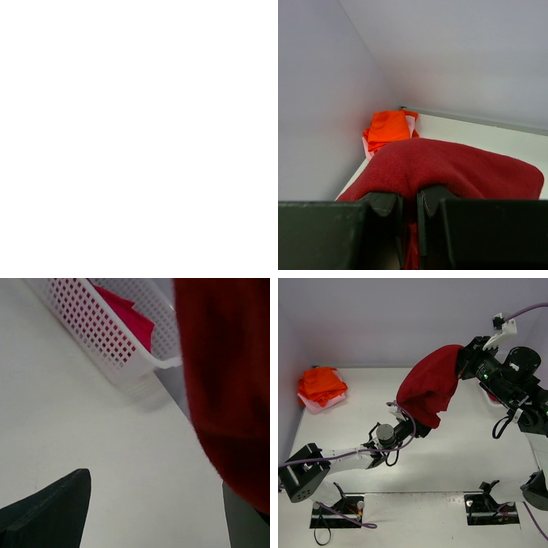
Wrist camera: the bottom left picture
How far apart are the jaw tips and the white basket at pixel (85, 318)? Reply in plain English. Answer: About 42.6cm straight-line.
